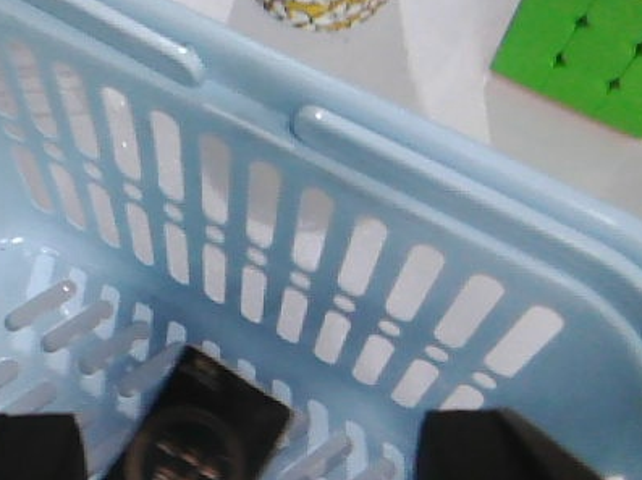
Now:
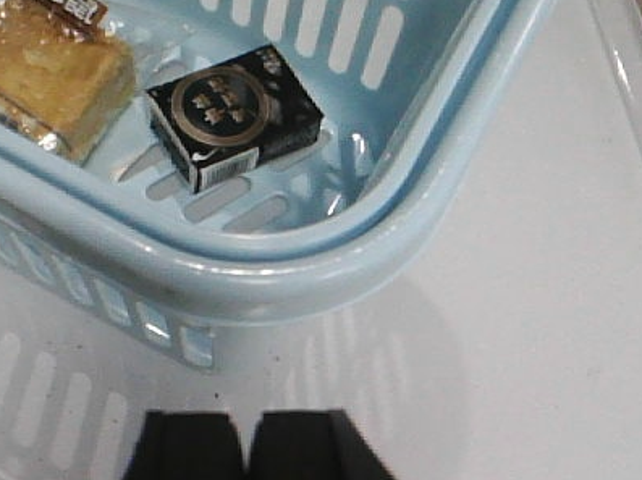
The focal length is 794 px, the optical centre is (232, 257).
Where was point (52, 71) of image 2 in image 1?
hidden
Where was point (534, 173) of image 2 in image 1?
out of view
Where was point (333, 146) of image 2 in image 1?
[399, 479]
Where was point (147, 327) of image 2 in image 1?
out of view
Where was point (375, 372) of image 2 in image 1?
out of view
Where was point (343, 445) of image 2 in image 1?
on the gripper
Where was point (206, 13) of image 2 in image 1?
[247, 317]
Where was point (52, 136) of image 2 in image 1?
out of view
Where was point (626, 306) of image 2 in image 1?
out of view
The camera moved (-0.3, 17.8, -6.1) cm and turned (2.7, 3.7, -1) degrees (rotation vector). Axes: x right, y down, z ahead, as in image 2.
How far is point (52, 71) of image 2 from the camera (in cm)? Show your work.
Same point in image 1: hidden, so can't triangulate
Depth by eye ≈ 37.5 cm
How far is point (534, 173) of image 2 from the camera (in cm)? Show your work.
Same point in image 1: out of view, so can't triangulate
Depth by eye ≈ 42.7 cm
